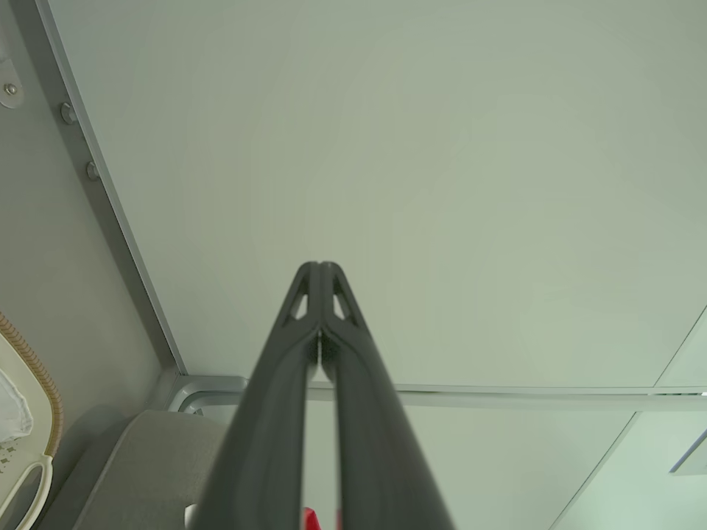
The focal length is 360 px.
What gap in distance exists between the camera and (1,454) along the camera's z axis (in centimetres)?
37.7

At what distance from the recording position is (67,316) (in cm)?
59.6

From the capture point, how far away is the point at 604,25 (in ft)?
1.504

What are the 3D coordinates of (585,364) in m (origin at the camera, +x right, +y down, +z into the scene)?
(0.492, 0.211, 0.819)

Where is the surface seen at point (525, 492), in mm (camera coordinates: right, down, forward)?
(530, 702, 1176)

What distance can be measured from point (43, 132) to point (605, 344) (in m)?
1.126

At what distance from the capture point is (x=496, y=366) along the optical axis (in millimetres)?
841

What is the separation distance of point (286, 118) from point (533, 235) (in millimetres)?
452

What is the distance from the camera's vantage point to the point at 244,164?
1.933ft

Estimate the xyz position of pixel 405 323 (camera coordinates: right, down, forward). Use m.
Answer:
(0.110, 0.122, 0.784)

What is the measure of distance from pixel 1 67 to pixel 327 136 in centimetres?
44.6

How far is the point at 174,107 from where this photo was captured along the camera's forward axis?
53.2cm

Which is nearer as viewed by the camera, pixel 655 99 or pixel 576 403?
pixel 655 99

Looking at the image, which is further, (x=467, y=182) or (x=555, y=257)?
(x=555, y=257)

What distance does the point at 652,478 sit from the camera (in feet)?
3.576

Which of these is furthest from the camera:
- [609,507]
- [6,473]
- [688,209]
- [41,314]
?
[609,507]

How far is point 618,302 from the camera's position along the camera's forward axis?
714mm

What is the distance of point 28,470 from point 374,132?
636 mm

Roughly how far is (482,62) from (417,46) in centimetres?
8.9

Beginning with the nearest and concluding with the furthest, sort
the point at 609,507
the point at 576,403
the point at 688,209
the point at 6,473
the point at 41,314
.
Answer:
the point at 6,473 → the point at 41,314 → the point at 688,209 → the point at 576,403 → the point at 609,507

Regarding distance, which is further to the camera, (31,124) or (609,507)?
(609,507)

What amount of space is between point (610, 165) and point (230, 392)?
94.4 centimetres

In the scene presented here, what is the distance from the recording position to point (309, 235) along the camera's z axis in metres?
0.670
